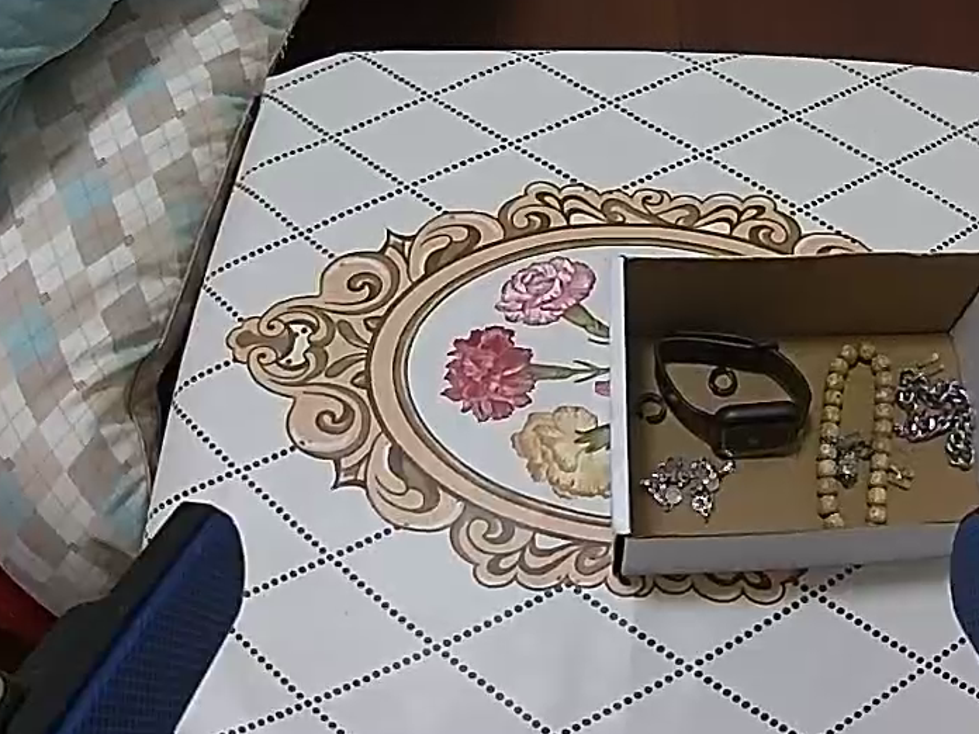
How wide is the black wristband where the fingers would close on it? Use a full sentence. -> From the image, the width of the black wristband is estimated at 7.0 centimeters.
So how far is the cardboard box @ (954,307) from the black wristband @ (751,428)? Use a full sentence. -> The black wristband @ (751,428) lies at a distance from the cardboard box @ (954,307) of about 12.2 centimeters.
